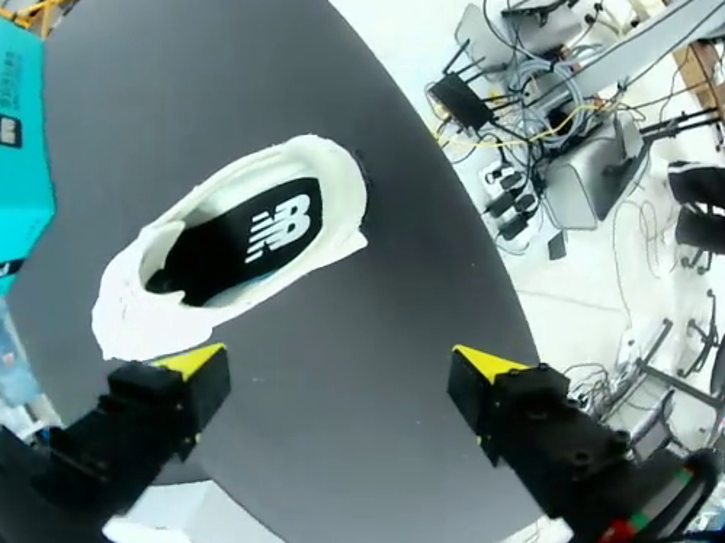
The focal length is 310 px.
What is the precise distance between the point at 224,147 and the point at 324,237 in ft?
0.499

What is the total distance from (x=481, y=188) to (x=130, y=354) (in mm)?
961

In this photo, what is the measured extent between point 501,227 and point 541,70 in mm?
532

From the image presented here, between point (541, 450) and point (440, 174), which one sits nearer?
point (541, 450)

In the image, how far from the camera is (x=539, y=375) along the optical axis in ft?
0.260

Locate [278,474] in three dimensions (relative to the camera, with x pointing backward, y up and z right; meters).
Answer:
(-0.289, -0.238, -0.090)

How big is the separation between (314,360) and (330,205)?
16.1cm

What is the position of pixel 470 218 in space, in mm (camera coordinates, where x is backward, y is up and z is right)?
(-256, 45, 96)

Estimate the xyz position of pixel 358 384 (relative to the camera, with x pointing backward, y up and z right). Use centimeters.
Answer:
(-27.4, -10.6, -0.3)

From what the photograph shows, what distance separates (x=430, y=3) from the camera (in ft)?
2.855

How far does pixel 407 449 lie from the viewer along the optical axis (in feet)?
0.944

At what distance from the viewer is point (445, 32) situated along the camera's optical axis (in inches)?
35.07

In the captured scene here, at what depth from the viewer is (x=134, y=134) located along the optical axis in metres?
0.231

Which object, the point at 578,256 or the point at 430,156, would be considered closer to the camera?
the point at 430,156

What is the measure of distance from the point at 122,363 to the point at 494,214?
964 millimetres

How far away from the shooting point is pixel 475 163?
0.881 m

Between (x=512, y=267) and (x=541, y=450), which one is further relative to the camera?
(x=512, y=267)

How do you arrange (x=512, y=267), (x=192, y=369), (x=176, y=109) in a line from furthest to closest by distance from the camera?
1. (x=512, y=267)
2. (x=176, y=109)
3. (x=192, y=369)

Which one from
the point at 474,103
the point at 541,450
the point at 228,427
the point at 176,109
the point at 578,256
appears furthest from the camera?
the point at 578,256

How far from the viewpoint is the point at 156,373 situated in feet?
0.212

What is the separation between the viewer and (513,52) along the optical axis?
636 mm

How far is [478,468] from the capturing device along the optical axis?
0.298 metres

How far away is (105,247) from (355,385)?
303mm
